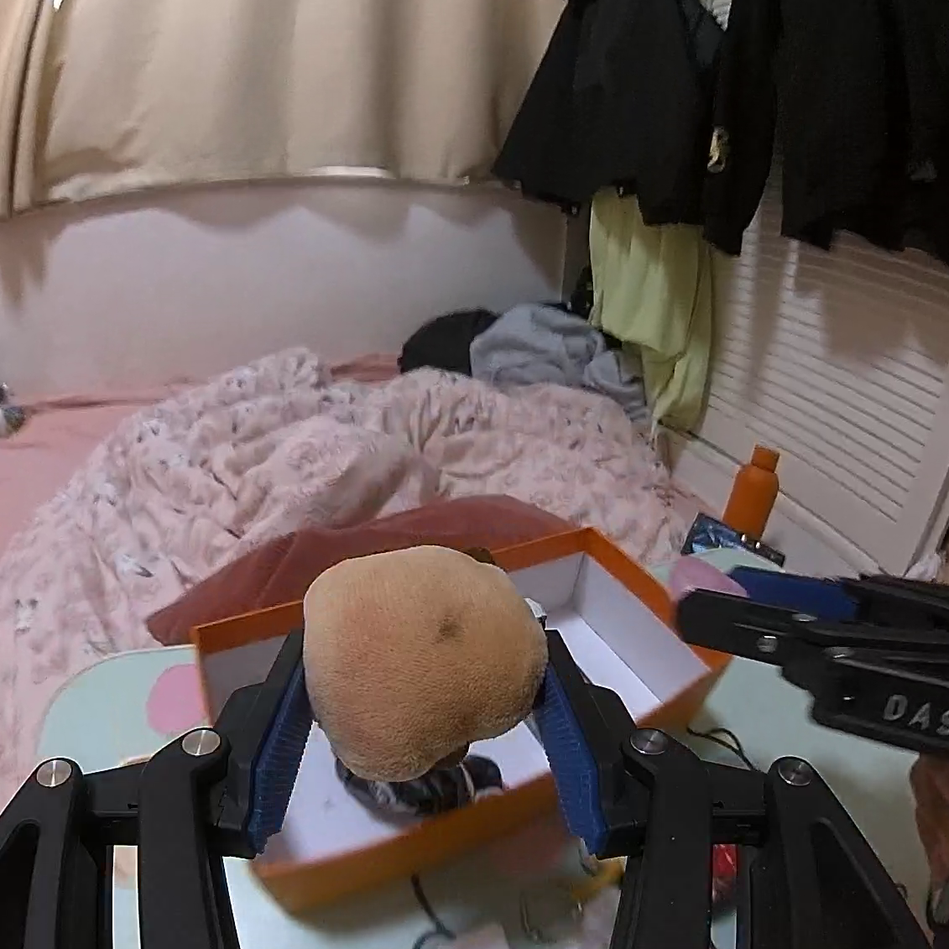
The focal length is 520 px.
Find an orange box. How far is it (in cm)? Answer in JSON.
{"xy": [612, 614], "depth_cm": 30.9}
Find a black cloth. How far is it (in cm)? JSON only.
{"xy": [616, 110], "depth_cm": 70.2}
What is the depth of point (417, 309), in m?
1.322
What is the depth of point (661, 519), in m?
0.724
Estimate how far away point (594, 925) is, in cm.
15.5
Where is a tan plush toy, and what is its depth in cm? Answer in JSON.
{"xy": [424, 655], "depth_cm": 9.5}
